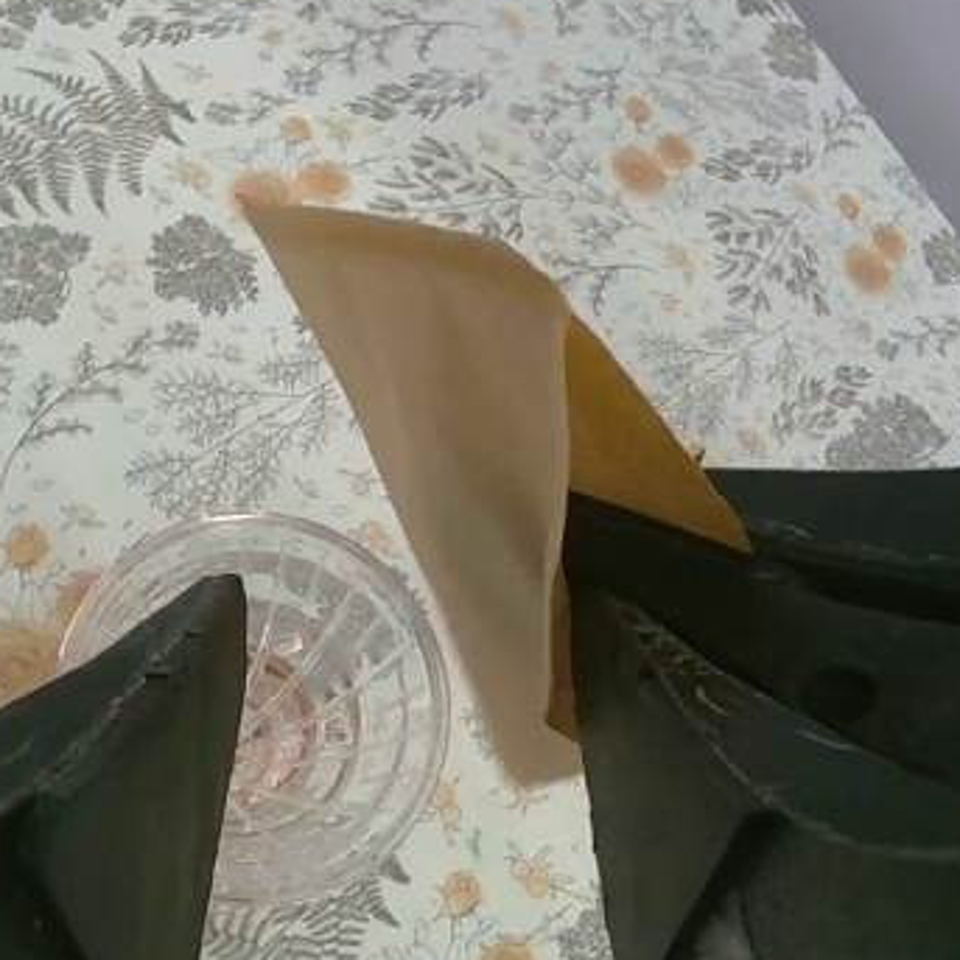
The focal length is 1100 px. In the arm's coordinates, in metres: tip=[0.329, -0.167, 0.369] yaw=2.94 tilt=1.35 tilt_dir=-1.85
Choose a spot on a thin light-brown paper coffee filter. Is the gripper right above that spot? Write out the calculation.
Thin light-brown paper coffee filter: at (491, 401)
Spot straight below the gripper: (123, 877)
Gap right in the picture ≈ 0.002 m
Gap up in the picture ≈ 0.017 m
Picture right, in the arm's axes = (cos(yaw), sin(yaw)) = (cos(2.94), sin(2.94)) = (-0.980, 0.200)
Picture up, in the arm's axes = (-sin(yaw), cos(yaw)) = (-0.200, -0.980)
Move = gap right × picture right + gap up × picture up = 0.002 × (-0.980, 0.200) + 0.017 × (-0.200, -0.980) = (-0.005, -0.016) m
New position = tip + move = (0.329, -0.167) + (-0.005, -0.016) = (0.324, -0.183) m
Length of the move = √((-0.005)² + (-0.016)²) = 0.017 m
Lined up (within 0.02 m)? 0.017 < 0.02, so yes
